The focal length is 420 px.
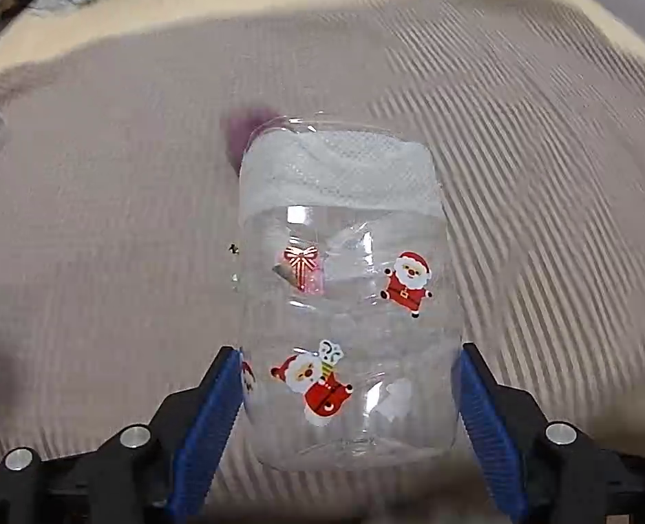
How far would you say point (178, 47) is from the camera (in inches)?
25.46

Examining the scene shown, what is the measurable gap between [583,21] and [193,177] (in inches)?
31.78

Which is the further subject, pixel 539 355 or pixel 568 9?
pixel 568 9

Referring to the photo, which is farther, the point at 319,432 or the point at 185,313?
the point at 185,313

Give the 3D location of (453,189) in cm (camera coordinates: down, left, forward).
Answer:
(-7.6, -13.8, 42.5)

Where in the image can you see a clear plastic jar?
(345,297)

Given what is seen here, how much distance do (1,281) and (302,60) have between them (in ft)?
1.688

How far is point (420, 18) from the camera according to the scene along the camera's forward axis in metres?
0.667

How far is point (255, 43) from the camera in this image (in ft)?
2.081

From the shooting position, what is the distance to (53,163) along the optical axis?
48.0cm

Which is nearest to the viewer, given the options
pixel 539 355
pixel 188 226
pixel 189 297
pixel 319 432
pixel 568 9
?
pixel 319 432

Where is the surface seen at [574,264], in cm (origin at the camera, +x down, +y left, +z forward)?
(0.5, -24.6, 36.3)

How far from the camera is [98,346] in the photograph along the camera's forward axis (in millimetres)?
335

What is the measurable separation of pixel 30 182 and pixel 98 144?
11.0 cm

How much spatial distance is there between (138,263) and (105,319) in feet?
0.212

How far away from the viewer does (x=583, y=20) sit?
64.1 centimetres

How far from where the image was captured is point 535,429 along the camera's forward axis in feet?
0.247

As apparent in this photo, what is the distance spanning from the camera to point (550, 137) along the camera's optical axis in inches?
18.58
